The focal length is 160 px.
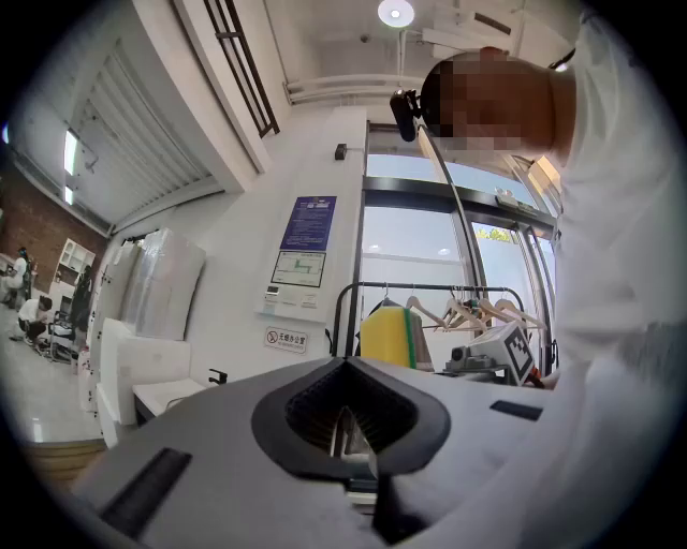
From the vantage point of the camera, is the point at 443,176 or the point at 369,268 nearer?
the point at 369,268

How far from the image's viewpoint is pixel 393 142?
7.810 ft

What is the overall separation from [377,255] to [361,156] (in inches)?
39.96

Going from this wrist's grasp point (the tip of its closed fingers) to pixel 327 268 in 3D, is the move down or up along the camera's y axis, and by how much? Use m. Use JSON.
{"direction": "up", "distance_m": 0.095}

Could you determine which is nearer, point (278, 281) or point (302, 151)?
point (278, 281)

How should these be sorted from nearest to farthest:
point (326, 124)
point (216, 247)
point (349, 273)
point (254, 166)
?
point (349, 273) → point (216, 247) → point (254, 166) → point (326, 124)

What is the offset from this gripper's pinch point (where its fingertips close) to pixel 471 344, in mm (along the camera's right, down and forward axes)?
(179, 47, 80)

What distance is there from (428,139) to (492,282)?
94.97 inches

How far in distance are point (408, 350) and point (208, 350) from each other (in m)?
1.244

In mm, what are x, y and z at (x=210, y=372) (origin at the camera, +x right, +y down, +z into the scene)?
(-845, 620, 772)

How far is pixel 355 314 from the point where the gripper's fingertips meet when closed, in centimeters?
75.2

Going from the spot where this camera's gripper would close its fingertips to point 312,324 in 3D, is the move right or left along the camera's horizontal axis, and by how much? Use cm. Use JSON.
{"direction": "left", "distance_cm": 17.1}

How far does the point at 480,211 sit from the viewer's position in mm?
1412

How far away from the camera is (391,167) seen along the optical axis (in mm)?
1877

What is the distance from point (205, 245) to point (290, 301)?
3.543ft

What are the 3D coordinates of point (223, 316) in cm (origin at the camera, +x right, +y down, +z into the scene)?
(-79.1, 27.2, 91.5)

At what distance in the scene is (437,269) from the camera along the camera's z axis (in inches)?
49.26

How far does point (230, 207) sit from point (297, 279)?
117.2 cm

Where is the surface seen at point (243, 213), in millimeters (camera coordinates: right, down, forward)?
(-892, -552, 1260)

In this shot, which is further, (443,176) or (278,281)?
(443,176)

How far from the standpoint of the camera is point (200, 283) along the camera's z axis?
1034 mm

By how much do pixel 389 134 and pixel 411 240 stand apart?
2.727 meters

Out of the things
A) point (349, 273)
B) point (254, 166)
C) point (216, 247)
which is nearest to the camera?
point (349, 273)

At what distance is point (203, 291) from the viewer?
3.298ft

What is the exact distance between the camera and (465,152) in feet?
6.843

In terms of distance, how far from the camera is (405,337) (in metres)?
0.157

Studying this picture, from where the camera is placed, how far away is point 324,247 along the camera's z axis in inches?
39.01
